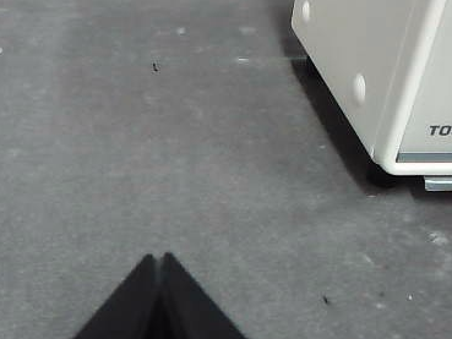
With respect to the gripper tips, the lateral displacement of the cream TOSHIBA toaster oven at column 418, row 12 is 12.1cm to the right.
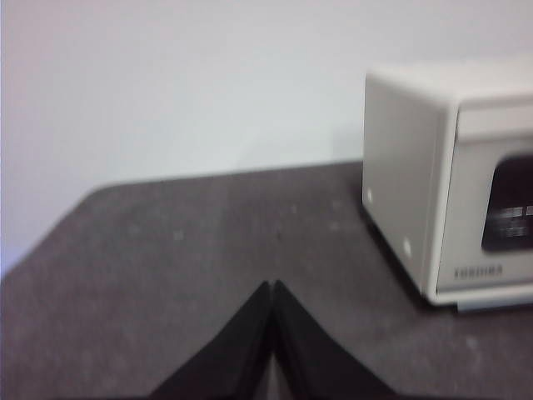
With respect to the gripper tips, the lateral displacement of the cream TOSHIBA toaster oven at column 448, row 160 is 12.4cm to the right.
